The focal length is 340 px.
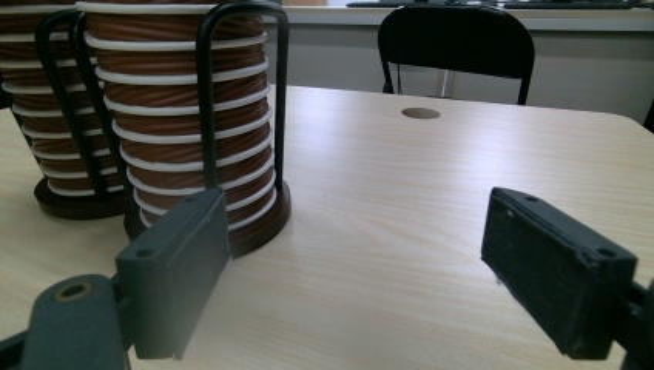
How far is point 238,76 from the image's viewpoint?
163mm

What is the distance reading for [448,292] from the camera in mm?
174

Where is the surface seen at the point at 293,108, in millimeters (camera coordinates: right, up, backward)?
(-44, 103, -455)

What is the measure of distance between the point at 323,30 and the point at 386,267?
1.56 meters

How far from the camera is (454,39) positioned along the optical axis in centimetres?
89.7

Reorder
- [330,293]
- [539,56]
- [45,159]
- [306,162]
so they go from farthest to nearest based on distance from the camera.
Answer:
[539,56]
[306,162]
[45,159]
[330,293]

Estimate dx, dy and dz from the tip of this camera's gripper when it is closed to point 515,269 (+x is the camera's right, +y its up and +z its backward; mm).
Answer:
(39, -15, 29)

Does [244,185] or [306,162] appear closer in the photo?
[244,185]

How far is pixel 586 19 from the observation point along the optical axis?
3.899ft

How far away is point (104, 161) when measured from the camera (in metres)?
0.23

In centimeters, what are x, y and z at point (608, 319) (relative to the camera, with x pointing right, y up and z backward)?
(5.5, -2.6, -6.5)

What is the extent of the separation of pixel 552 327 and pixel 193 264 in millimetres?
81

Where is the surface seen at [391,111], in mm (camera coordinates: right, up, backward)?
(85, 96, -444)

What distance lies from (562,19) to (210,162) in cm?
150.9

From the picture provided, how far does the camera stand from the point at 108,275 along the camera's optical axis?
0.19 m

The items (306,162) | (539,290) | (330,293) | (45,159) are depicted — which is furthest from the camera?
(306,162)

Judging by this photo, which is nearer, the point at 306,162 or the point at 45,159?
the point at 45,159

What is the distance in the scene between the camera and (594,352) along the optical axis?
0.07 metres

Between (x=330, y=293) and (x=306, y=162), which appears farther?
(x=306, y=162)

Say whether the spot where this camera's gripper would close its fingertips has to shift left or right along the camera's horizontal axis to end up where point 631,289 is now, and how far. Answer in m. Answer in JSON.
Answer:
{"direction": "right", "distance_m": 0.049}

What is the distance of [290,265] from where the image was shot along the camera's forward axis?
0.19 meters

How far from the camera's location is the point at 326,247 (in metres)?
0.21

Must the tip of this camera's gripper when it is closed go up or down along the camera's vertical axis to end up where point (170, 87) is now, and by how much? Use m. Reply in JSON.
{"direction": "up", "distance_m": 0.051}

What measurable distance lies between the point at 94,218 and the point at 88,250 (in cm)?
3.5

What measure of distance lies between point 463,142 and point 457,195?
11.2cm

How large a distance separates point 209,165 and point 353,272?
9.6 centimetres

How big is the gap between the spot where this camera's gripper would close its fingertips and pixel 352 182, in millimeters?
165
